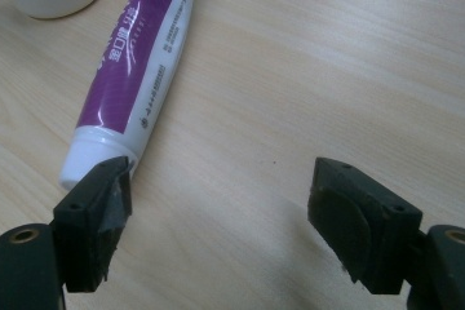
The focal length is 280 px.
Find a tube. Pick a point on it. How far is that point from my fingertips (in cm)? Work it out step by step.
Where the fingertips would meet: at (216, 171), depth ≈ 11.2 cm
Tube: at (134, 72), depth ≈ 12.8 cm
Forward = object depth − fingertip depth = 12.8 − 11.2 = 1.6 cm
Right of the fingertips ≈ -3.6 cm
Down from the fingertips ≈ -4.4 cm
Total distance = √(forward² + right² + down²) = √(1.6² + (-3.6)² + (-4.4)²) = 5.9 cm
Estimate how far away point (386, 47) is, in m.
0.152
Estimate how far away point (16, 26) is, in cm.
20.0
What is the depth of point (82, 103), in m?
0.158
